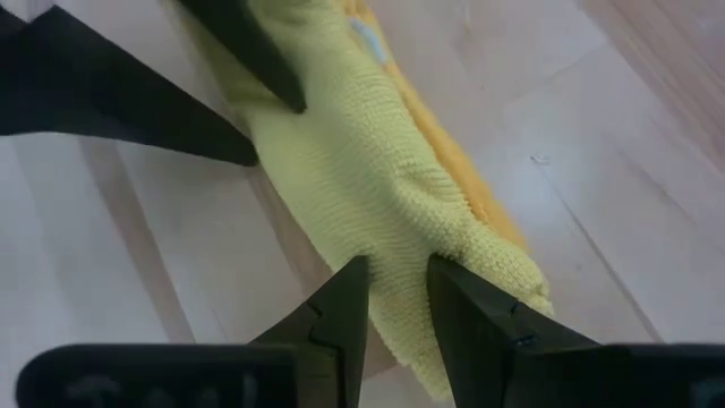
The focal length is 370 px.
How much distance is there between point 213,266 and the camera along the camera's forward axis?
13.3cm

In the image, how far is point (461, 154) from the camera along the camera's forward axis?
4.79 inches

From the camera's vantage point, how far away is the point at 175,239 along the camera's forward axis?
5.42 inches

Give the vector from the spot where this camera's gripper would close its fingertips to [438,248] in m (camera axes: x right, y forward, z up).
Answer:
(0.011, -0.005, 0.006)

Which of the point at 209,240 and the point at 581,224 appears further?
the point at 209,240

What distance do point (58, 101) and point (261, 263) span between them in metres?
0.073

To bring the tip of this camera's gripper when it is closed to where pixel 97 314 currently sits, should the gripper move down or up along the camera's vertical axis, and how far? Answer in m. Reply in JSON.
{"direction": "down", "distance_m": 0.023}

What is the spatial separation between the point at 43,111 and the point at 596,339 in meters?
0.163

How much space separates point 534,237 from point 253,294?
96 millimetres

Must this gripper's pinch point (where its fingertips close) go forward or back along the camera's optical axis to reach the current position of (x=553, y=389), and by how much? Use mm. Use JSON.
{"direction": "back", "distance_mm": 60}

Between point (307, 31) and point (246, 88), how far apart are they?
2.9cm

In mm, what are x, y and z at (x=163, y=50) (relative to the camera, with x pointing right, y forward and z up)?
(-83, 153, 65)

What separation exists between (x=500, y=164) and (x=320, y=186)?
6.0 centimetres

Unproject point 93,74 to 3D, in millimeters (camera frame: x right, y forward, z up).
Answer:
(-68, 92, 33)

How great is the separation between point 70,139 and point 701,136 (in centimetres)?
23.3

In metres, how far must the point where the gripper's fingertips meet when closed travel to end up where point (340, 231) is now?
0.021

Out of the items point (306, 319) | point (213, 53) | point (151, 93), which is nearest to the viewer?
point (306, 319)

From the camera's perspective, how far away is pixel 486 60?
0.128m

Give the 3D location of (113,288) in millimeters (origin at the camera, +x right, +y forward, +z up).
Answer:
(-95, 139, -31)

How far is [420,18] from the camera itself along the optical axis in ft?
0.445

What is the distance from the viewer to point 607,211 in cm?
11.3

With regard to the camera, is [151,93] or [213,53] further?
[213,53]

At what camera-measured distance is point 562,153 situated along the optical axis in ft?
0.389

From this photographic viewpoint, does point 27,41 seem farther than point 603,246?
No

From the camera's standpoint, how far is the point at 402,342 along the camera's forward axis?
108 mm

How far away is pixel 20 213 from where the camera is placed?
153 mm

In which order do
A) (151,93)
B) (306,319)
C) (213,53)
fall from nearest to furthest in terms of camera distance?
(306,319), (151,93), (213,53)
